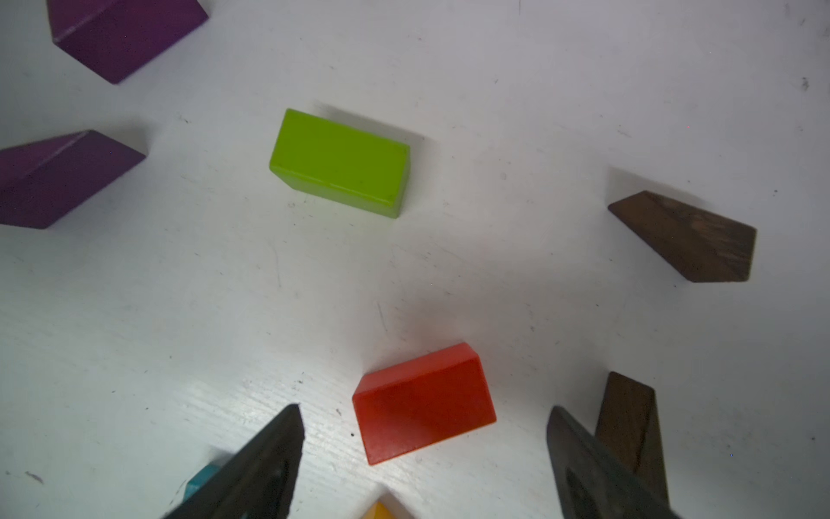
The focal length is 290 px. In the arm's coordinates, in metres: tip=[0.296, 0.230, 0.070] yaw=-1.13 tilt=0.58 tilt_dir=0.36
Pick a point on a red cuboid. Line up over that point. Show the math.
Red cuboid: at (425, 405)
Spot straight below the gripper: (414, 389)
Gap right in the picture ≈ 0.005 m
Gap up in the picture ≈ -0.006 m
Picture right, in the arm's axes = (cos(yaw), sin(yaw)) = (cos(-1.13), sin(-1.13)) = (0.427, -0.904)
Picture up, in the arm's axes = (-sin(yaw), cos(yaw)) = (0.904, 0.427)
Move = gap right × picture right + gap up × picture up = 0.005 × (0.427, -0.904) + (-0.006) × (0.904, 0.427) = (-0.003, -0.007) m
New position = tip + move = (0.296, 0.230) + (-0.003, -0.007) = (0.293, 0.223) m
Length of the move = √((-0.003)² + (-0.007)²) = 0.008 m
Already lined up (within 0.02 m)? 0.008 < 0.02, so yes
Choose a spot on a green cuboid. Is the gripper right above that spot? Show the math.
Green cuboid: at (341, 164)
Spot straight below the gripper: (414, 389)
Gap right in the picture ≈ -0.035 m
Gap up in the picture ≈ 0.095 m
Picture right, in the arm's axes = (cos(yaw), sin(yaw)) = (cos(-1.13), sin(-1.13)) = (0.427, -0.904)
Picture up, in the arm's axes = (-sin(yaw), cos(yaw)) = (0.904, 0.427)
Move = gap right × picture right + gap up × picture up = -0.035 × (0.427, -0.904) + 0.095 × (0.904, 0.427) = (0.071, 0.072) m
New position = tip + move = (0.296, 0.230) + (0.071, 0.072) = (0.367, 0.302) m
Length of the move = √(0.071² + 0.072²) = 0.101 m
Lined up (within 0.02 m)? 0.101 ≥ 0.02, so no
